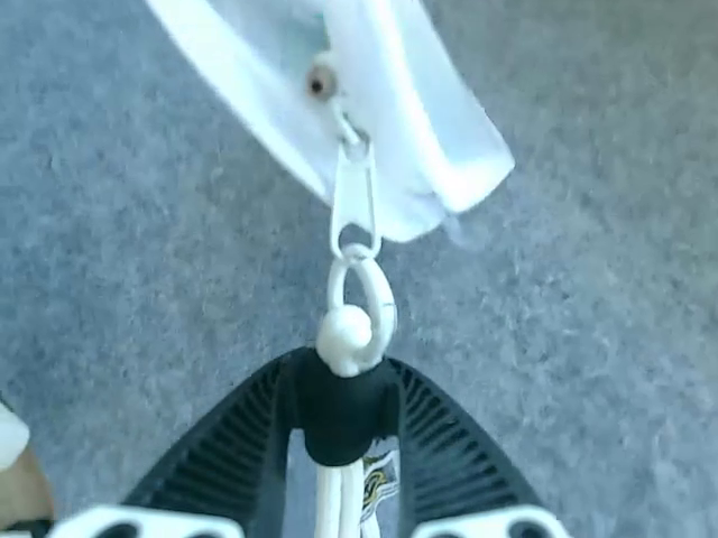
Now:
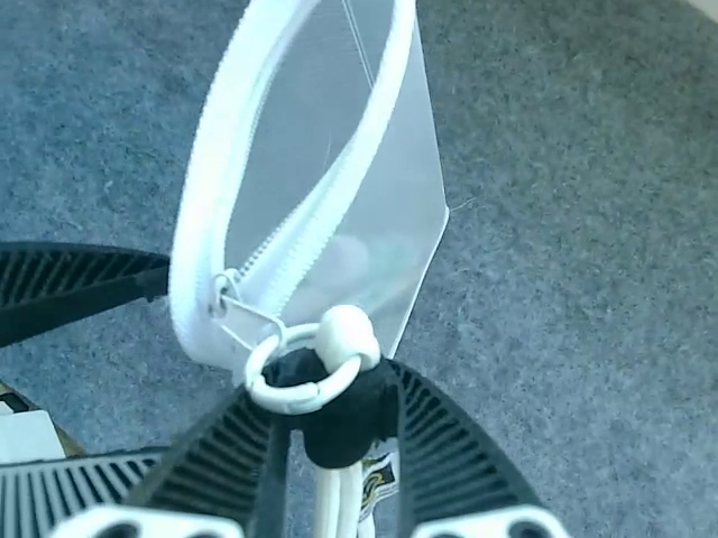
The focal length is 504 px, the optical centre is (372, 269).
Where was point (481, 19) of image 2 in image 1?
[688, 97]
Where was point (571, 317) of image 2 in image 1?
out of view
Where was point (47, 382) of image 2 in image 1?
[48, 397]
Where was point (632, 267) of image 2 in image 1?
out of view
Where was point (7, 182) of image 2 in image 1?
[96, 141]
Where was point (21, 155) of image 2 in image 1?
[124, 118]
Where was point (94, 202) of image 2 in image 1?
[192, 187]
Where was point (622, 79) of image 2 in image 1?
out of view
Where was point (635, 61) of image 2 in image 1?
out of view
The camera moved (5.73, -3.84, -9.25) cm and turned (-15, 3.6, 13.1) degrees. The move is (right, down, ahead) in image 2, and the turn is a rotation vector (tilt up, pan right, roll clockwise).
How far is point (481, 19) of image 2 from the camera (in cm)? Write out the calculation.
In image 1: (688, 97)
Lens distortion: small
Corrected for the turn = (688, 97) rotated by (15, -3.6, -13.1) degrees = (623, -134)
Parallax in y = -134 − 19 = -153 px
Pixels from centre = -134 − 269 = -403 px
Depth = (focal length × move down − pixels from centre × move ahead) / parallax = (504 × (-3.84) − (-403) × (-9.25)) / (-153) = (-1935.36 − 3727.75) / (-153) = -5663.11 / (-153) = 37.0 cm
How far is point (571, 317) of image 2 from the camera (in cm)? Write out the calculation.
In image 1: out of view, so can't triangulate
Depth ≈ 32.8 cm
